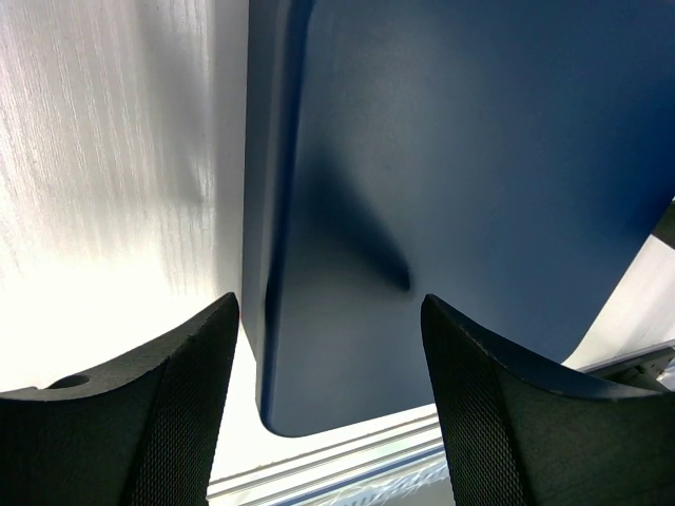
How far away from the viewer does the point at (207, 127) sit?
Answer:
Close to 156 mm.
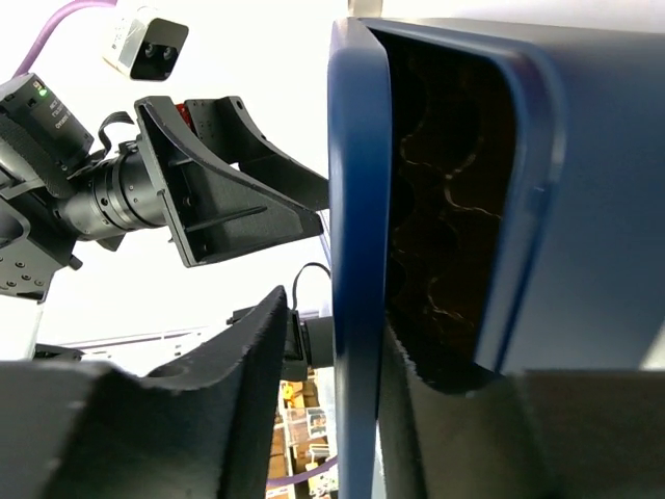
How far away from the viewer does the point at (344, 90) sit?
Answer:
Close to 85 mm.
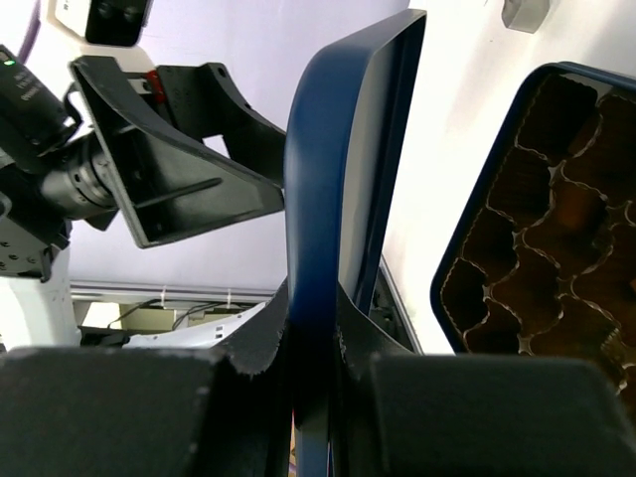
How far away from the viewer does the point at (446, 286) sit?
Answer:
Close to 296 mm.
